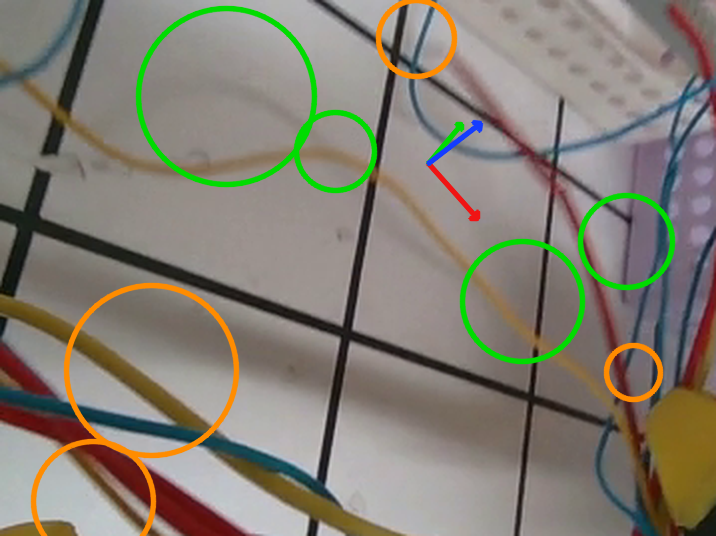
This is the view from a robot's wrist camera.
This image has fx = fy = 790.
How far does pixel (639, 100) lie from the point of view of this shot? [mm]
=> 325 mm
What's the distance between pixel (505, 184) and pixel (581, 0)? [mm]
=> 76 mm
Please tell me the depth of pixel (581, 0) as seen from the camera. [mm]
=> 263 mm
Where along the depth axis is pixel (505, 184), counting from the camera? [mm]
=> 310 mm
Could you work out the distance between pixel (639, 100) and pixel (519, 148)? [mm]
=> 57 mm
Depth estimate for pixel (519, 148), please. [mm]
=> 319 mm
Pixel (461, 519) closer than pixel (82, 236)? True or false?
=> false
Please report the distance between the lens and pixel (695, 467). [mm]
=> 185 mm
